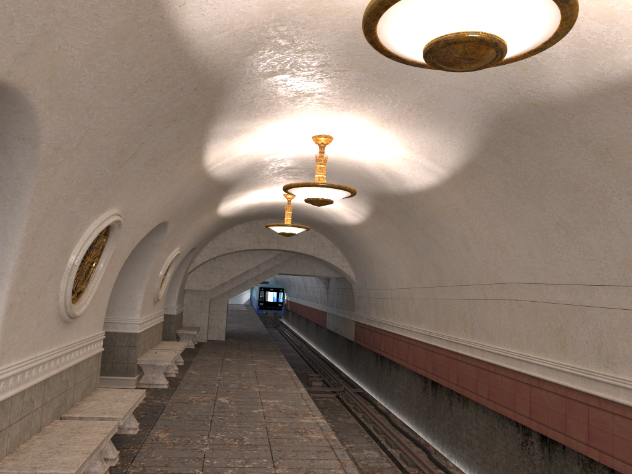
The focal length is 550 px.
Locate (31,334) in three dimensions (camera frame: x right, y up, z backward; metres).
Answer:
(-2.40, -0.82, -4.62)

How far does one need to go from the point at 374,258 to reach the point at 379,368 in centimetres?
319

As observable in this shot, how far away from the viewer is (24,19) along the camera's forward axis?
7.95ft

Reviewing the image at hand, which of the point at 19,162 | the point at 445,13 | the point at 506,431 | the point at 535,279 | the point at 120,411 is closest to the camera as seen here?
the point at 445,13

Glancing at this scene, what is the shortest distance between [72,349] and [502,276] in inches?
219

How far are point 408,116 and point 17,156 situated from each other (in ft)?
13.4

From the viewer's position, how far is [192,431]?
712cm

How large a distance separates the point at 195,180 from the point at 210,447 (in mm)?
3565

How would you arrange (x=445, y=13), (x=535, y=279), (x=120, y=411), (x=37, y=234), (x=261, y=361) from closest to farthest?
(x=445, y=13) < (x=37, y=234) < (x=120, y=411) < (x=535, y=279) < (x=261, y=361)

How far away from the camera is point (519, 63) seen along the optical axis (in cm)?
437

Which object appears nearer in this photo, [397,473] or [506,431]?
[506,431]

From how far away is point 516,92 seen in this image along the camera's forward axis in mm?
4777

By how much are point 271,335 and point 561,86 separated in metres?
31.5

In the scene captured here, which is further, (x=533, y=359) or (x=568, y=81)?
(x=533, y=359)

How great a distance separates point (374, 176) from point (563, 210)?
373cm

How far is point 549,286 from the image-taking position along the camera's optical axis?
660 centimetres

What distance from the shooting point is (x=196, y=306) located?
17968 mm

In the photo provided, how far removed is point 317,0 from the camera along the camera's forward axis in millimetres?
3806

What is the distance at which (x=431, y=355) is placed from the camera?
427 inches

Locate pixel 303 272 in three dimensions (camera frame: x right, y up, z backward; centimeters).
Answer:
(-45, -126, -1939)

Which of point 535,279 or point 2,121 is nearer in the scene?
point 2,121

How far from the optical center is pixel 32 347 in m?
4.68

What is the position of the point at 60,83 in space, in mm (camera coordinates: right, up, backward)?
(-1429, 860, -3057)
